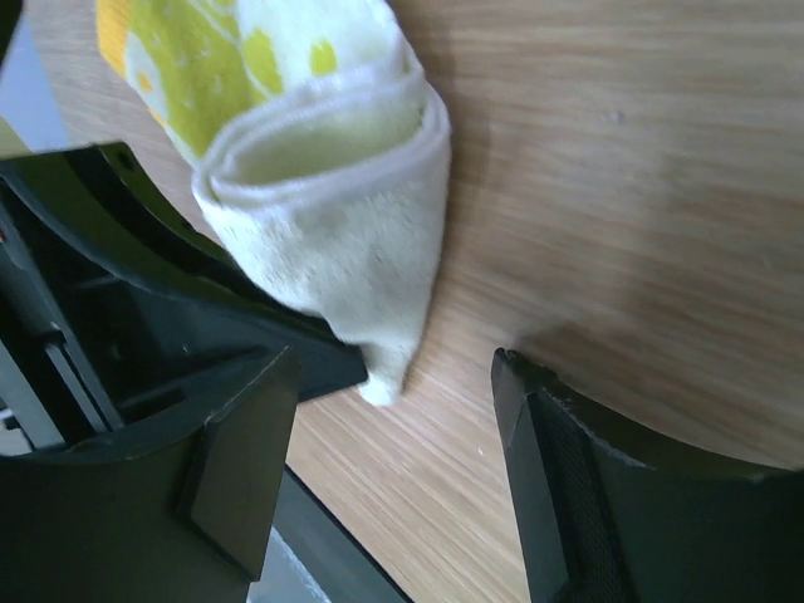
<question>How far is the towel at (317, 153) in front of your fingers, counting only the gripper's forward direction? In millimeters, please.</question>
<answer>~26 millimeters</answer>
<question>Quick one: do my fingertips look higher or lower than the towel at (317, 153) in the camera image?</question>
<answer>lower</answer>
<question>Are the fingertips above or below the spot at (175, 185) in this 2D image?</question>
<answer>below</answer>
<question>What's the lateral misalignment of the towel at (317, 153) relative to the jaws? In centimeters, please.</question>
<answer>left by 1.9 centimeters</answer>
